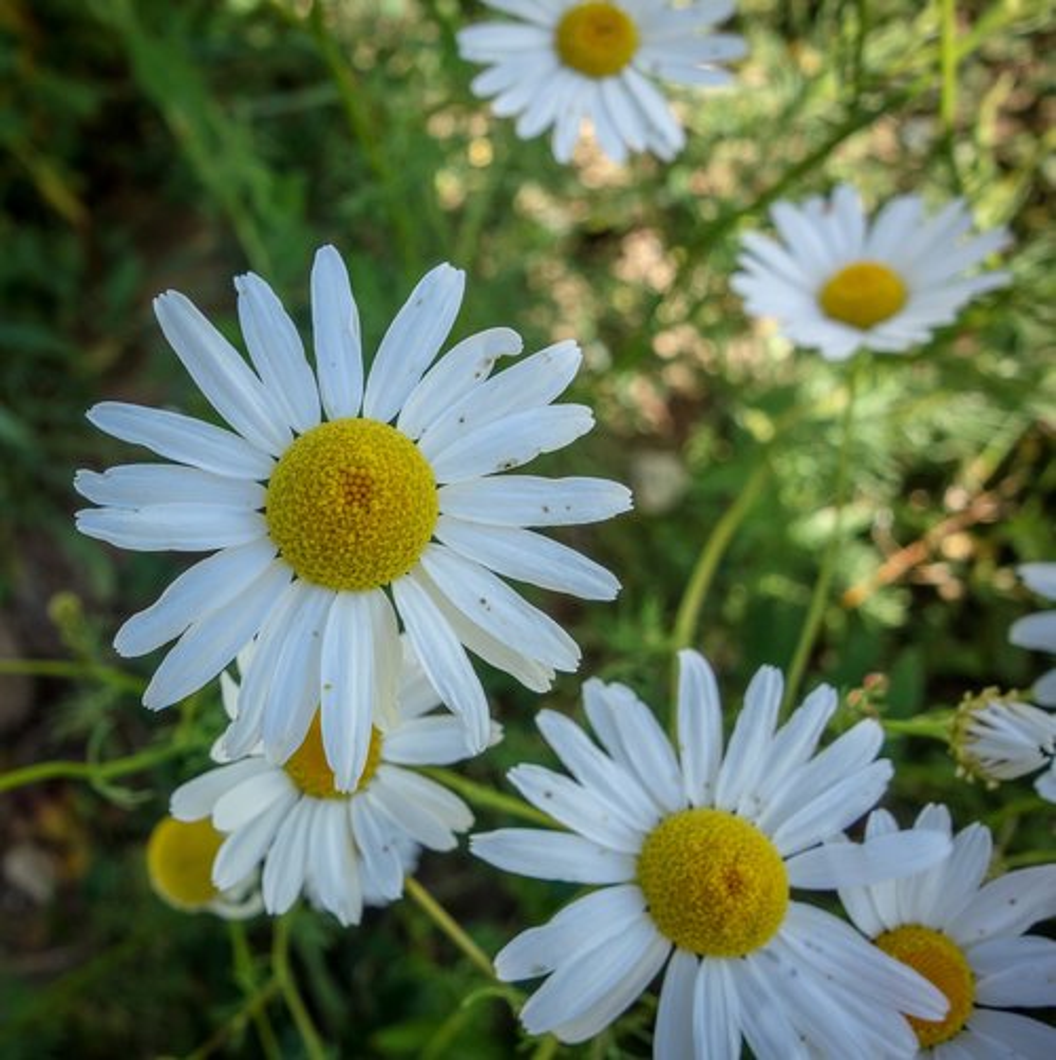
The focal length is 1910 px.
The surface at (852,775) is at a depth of 15.4 cm.
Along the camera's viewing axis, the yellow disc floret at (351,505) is 14.3 cm out.
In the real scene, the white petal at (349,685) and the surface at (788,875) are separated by 4.0 cm, point to point.
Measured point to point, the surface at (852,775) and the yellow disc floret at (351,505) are 4.6 cm apart.
